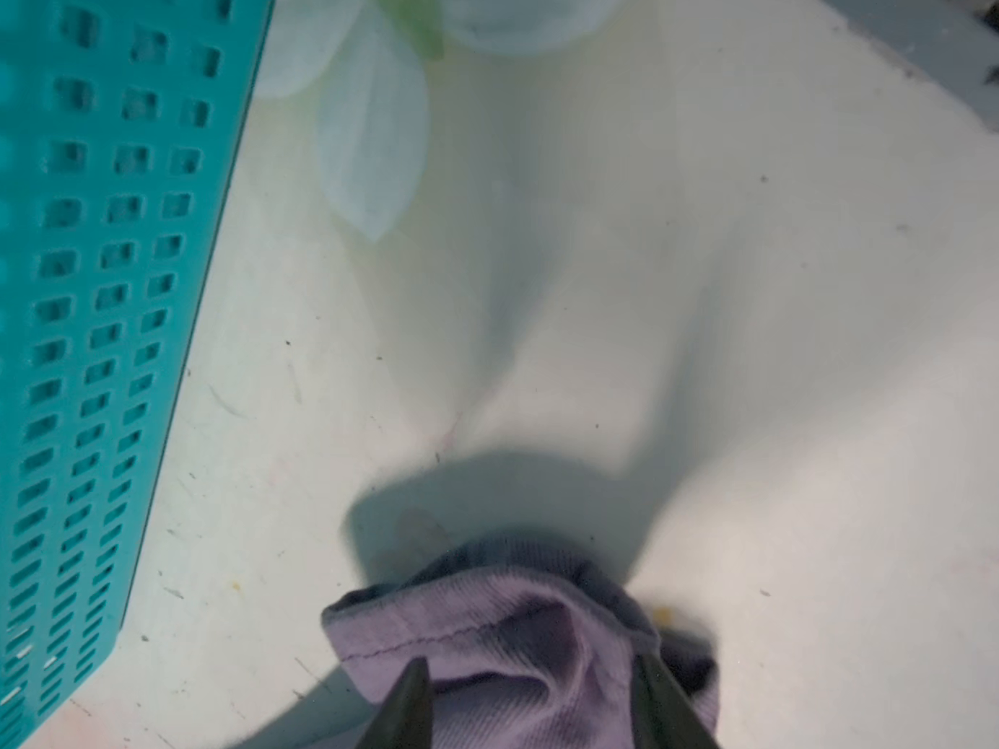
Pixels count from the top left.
Measured sideways from the fingers, the position of the teal basket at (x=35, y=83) is 7.9 cm left.
The gripper's remaining advance to be level with the cloth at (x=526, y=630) is 2.5 cm.
Moving straight along its axis, the tool tip reaches the level of the teal basket after 3.2 cm.
